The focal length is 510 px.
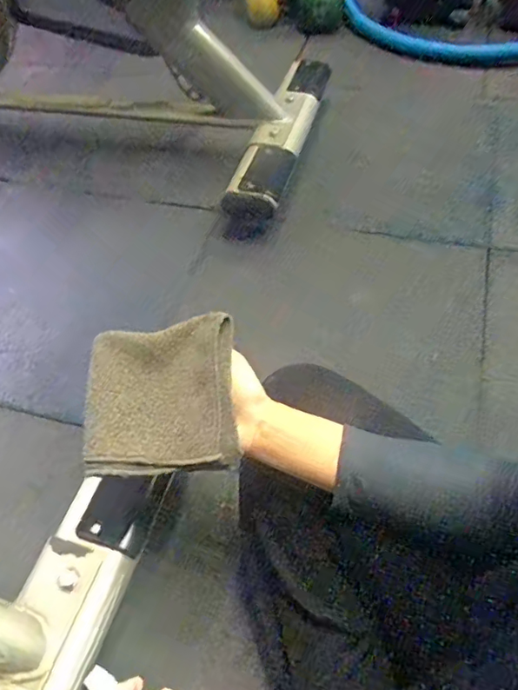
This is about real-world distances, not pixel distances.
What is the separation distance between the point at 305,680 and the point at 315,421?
0.762ft

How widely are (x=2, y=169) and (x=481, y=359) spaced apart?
3.531 feet

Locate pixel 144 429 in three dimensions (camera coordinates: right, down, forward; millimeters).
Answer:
(-100, 74, 444)

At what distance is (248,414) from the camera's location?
43.8 cm

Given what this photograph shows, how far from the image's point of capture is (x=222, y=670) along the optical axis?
55.6 centimetres

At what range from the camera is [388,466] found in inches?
17.12

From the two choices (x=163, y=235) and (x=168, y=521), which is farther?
(x=163, y=235)

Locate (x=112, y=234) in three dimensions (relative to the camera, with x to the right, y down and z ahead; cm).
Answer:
(-32.1, -24.3, 111.5)

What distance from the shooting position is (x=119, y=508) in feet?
1.95

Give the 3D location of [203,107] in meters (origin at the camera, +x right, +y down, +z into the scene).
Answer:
(-0.104, -0.448, 0.959)

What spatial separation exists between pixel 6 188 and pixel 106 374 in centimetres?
89.3

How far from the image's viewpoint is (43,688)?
1.538 feet

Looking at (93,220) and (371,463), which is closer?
(371,463)

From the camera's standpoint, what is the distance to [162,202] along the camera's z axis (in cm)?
103.9

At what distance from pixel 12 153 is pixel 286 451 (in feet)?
3.47

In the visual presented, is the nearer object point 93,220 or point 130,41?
point 130,41

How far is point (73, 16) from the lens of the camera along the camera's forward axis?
954 millimetres

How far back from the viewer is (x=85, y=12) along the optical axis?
934 mm

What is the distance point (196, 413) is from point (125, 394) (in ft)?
0.23

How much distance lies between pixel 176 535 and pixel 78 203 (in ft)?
2.61

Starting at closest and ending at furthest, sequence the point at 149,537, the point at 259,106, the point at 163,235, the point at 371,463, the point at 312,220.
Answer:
the point at 371,463
the point at 149,537
the point at 312,220
the point at 259,106
the point at 163,235

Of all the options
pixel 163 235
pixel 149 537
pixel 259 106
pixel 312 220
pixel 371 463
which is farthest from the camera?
pixel 163 235

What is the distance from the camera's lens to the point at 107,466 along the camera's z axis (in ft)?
1.42
